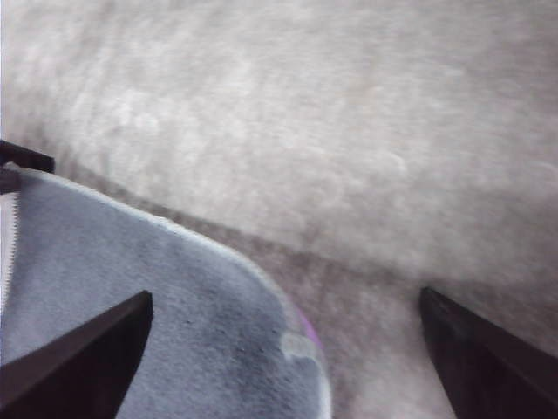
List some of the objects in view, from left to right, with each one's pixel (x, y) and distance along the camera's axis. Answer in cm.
1. black plastic part: [24, 157], 25.9 cm
2. gray fabric pouch: [225, 340], 16.8 cm

